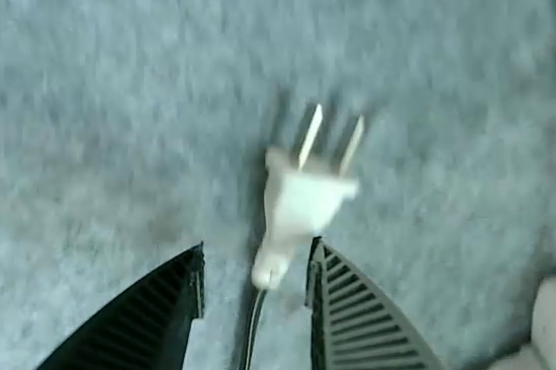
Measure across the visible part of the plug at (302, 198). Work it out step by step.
True size ≈ 2.1 cm
Endpoints: (265, 194), (341, 203)
Apparent size = √((341 − 265)² + (203 − 194)²) = 77 px
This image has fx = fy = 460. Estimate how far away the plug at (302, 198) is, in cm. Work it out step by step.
Distance from the camera = focal length × true size ÷ apparent size = 460 × 2.1 ÷ 77 = 12.5 cm
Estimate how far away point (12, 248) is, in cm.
12.4
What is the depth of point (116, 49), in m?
0.106
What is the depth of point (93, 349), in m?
0.090
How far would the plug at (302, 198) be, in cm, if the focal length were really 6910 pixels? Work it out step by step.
Distance from the camera = focal length × true size ÷ apparent size = 6910 × 2.1 ÷ 77 = 188.5 cm
